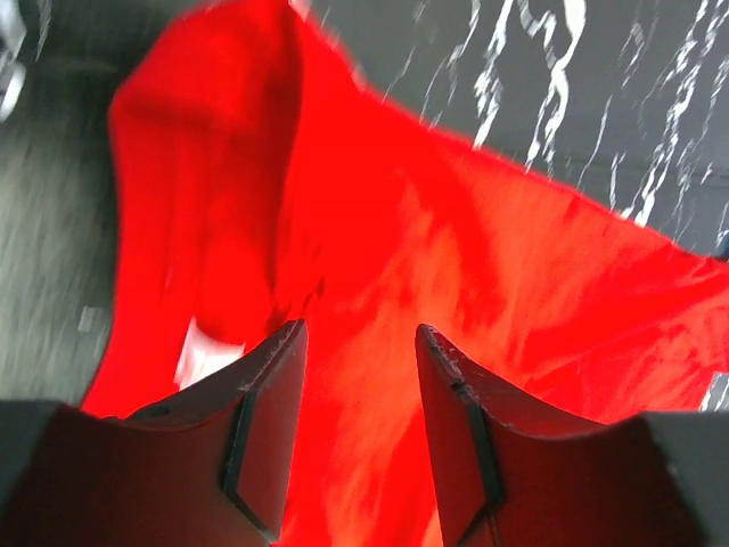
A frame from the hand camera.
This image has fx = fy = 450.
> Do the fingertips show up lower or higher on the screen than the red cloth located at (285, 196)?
lower
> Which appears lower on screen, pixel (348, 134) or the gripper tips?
the gripper tips
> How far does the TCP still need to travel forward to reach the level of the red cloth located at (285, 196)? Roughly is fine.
approx. 5 centimetres
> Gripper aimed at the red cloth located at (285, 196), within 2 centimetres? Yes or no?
no
